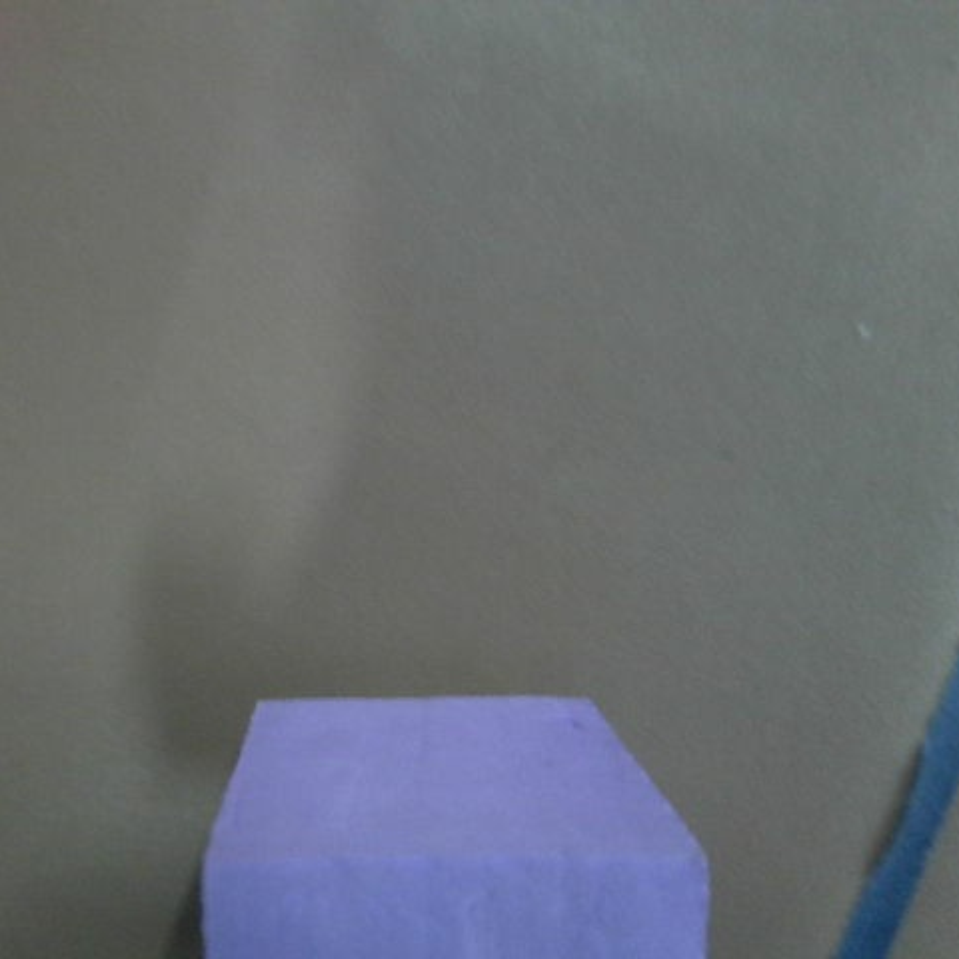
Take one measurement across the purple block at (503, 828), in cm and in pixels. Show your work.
True span ≈ 5.8 cm
Edges: (214, 828), (686, 828)
Span in pixels = 686 - 214 = 472 px
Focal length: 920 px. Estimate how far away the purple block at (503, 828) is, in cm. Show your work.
Depth = focal length · true span / span in pixels = 920 · 5.8 / 472 = 11.3 cm
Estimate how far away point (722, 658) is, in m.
0.183
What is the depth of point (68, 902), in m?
0.189
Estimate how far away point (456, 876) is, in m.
0.107
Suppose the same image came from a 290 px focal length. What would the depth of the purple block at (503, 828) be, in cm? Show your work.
Depth = focal length · true span / span in pixels = 290 · 5.8 / 472 = 3.6 cm
